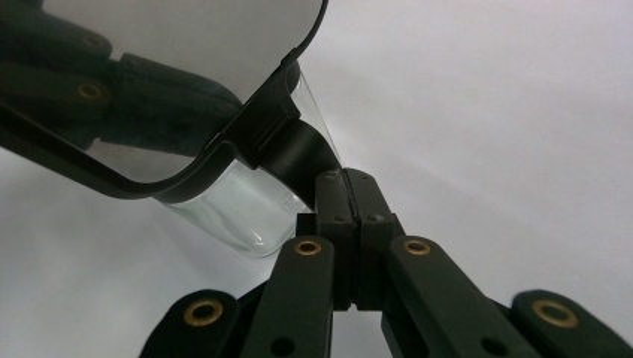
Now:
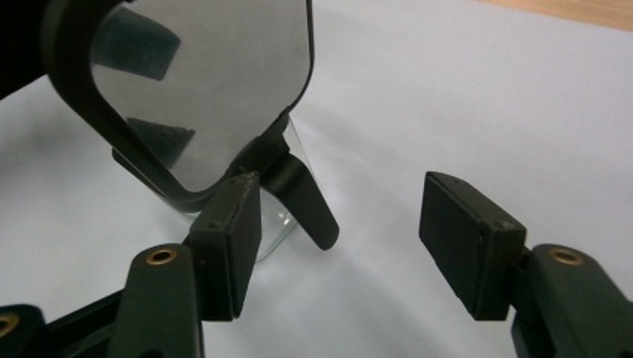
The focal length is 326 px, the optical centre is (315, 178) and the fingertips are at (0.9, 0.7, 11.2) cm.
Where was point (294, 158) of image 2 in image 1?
[308, 127]
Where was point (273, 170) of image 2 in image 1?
[277, 144]
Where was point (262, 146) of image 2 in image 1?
[257, 110]
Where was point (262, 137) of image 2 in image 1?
[256, 96]
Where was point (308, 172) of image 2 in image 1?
[327, 146]
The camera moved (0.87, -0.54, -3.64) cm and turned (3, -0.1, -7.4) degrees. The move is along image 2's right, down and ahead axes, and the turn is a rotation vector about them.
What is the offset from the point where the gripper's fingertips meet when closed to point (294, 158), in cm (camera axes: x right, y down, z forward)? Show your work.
Match in image 1: (308, 127)
Lens distortion: small
Without the rotation = (308, 127) rotated by (-3, 0.1, 7.4) degrees = (314, 144)
Parallax in x = 314 - 294 = 20 px
Pixels from centre = 314 - 315 = -1 px
Depth = (focal length · move right - pixels from centre · move ahead) / parallax = (326 · 0.87 - (-1) · (-3.64)) / 20 = (283.62 - 3.64) / 20 = 279.98 / 20 = 14.0 cm
Right of the camera = (x - centre x) · depth / focal length = (294 - 315) · 14.0 / 326 = -0.9 cm
Down from the camera = (y - centre y) · depth / focal length = (158 - 178) · 14.0 / 326 = -0.9 cm
From the fingertips = (right, down, depth) - fingertips = (-0.9, -0.9, 14.0) - (0.9, 0.7, 11.2) = (-1.8, -1.6, 2.8) cm
Between the fingers? no
